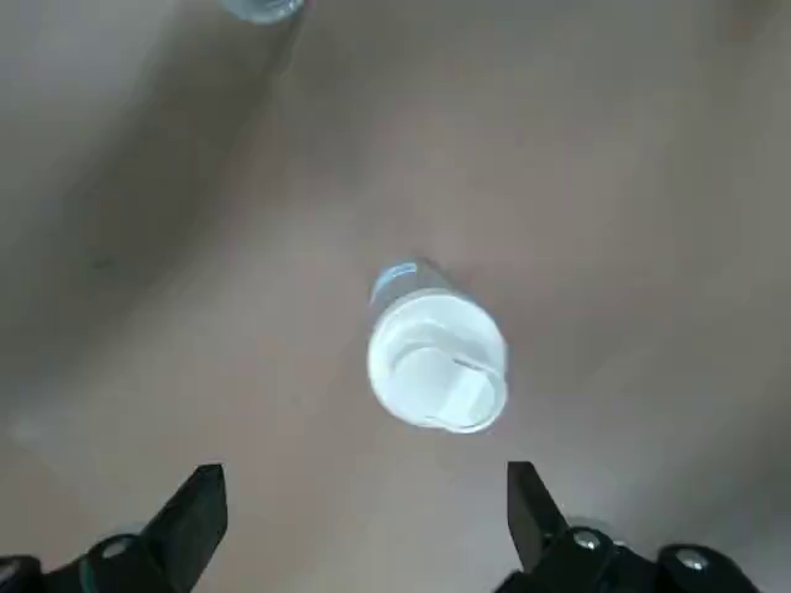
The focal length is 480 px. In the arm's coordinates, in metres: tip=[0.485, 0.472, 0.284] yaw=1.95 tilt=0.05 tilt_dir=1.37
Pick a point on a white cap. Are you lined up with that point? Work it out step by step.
White cap: at (435, 360)
Where the gripper would land: (376, 315)
Offset right in the picture ≈ 0.025 m
Offset up in the picture ≈ 0.025 m, after correcting for the viewing angle (in raw pixels, the point is below the landing spot)
Picture right, in the arm's axes = (cos(yaw), sin(yaw)) = (cos(1.95), sin(1.95)) = (-0.370, 0.929)
Picture up, in the arm's axes = (-sin(yaw), cos(yaw)) = (-0.929, -0.370)
Move = offset right × picture right + offset up × picture up = 0.025 × (-0.370, 0.929) + 0.025 × (-0.929, -0.370) = (-0.032, 0.014) m
Goal = tip + move = (0.485, 0.472) + (-0.032, 0.014) = (0.453, 0.486) m
Length of the move = √((-0.032)² + 0.014²) = 0.035 m
Lined up (within 0.02 m)? 0.035 ≥ 0.02, so no
